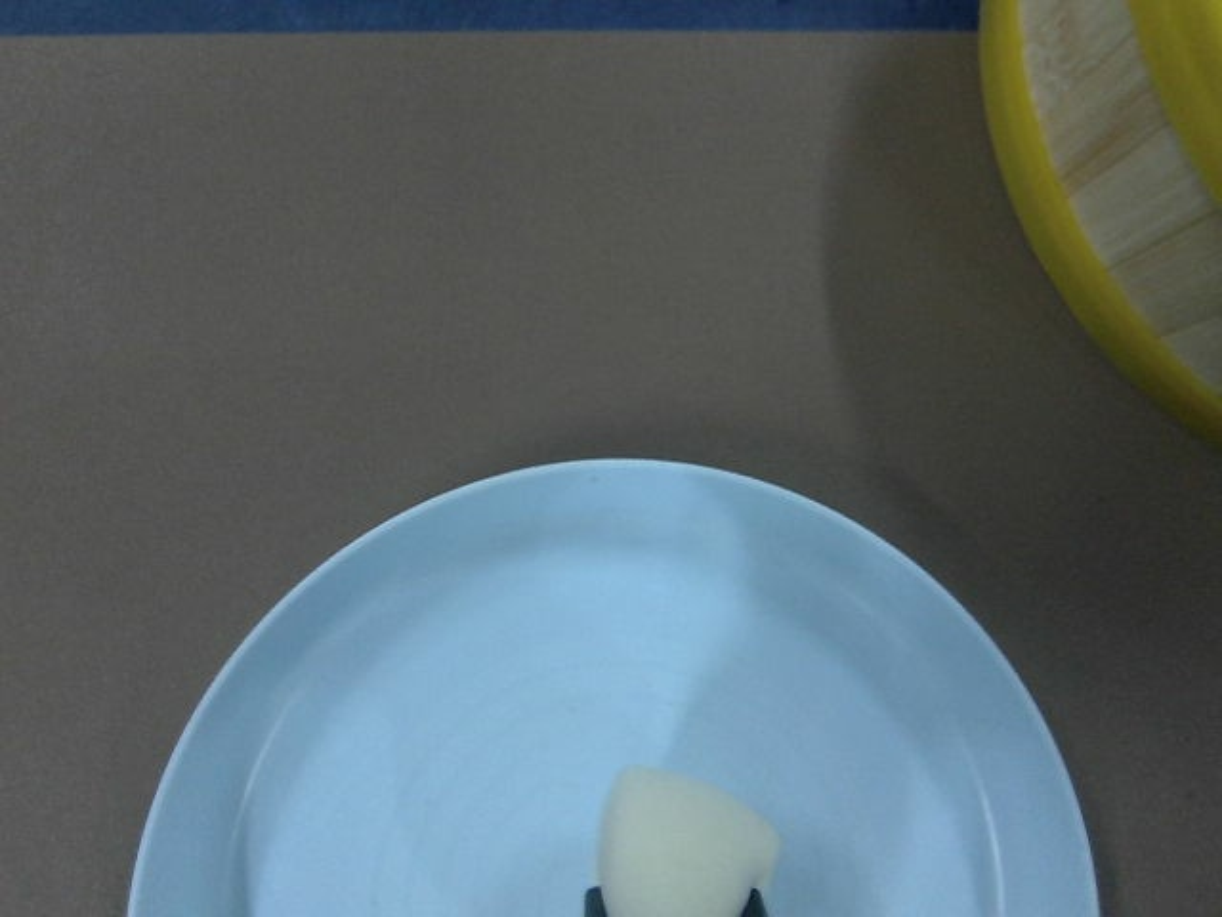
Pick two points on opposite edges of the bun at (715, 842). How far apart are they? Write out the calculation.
Actual size ~ 3.6 cm
Edge pixels: (600, 842), (779, 842)
Size in the image = 779 - 600 = 179 px
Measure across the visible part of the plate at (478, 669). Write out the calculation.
Actual size ~ 15.5 cm
Edge pixels: (209, 688), (1024, 688)
Size in the image = 1024 - 209 = 815 px
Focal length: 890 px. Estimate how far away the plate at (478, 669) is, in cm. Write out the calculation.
Distance = focal length * actual size / size in the image = 890 * 15.5 / 815 = 16.9 cm
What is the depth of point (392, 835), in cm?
18.3
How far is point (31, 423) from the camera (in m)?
0.195
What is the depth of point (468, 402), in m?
0.198
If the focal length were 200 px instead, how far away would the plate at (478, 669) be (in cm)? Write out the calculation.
Distance = focal length * actual size / size in the image = 200 * 15.5 / 815 = 3.8 cm
